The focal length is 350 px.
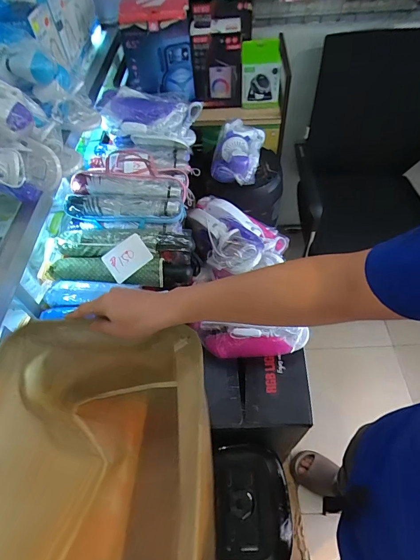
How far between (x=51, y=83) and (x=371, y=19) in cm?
120.4

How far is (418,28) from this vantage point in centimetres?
134.7

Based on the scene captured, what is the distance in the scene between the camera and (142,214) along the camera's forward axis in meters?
0.729

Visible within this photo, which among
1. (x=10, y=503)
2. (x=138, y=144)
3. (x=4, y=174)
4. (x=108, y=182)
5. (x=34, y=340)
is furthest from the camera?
(x=138, y=144)

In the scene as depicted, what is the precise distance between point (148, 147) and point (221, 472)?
2.543ft

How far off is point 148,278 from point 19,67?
47.8 cm

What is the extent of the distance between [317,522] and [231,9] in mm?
1747

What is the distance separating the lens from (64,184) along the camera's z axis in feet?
2.635

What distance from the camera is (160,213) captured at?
0.732 metres

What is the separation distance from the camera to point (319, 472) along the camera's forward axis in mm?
1203

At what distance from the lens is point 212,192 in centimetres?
101.2

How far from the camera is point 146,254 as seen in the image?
0.689 meters

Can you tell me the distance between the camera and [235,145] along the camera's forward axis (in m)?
0.975

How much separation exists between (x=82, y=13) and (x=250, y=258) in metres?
0.880

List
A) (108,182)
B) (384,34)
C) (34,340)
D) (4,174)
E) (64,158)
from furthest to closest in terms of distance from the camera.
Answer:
(384,34)
(108,182)
(64,158)
(4,174)
(34,340)

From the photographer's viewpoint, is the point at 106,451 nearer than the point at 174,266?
Yes

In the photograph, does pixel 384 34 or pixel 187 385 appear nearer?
pixel 187 385

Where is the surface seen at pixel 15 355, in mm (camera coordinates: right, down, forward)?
(-286, 110, 510)

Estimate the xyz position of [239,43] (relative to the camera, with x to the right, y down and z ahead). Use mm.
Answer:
(87, -690, 1012)

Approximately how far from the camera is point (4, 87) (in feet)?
1.983

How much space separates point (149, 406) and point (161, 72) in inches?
37.15

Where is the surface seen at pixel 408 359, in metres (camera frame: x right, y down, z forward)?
(0.758, 0.306, 1.328)

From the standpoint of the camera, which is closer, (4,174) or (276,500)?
(4,174)
